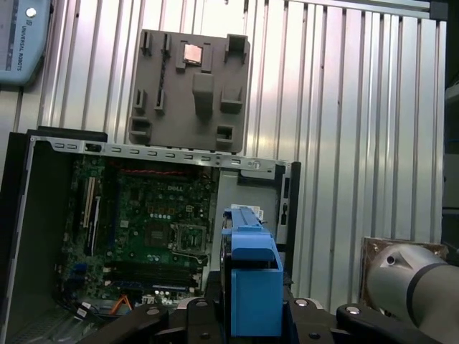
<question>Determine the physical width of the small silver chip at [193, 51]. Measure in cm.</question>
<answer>approximately 3.3 centimetres</answer>
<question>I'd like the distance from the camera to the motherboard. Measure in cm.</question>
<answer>approximately 49.0 centimetres</answer>
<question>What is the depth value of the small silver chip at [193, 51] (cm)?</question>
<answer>approximately 52.6 centimetres</answer>
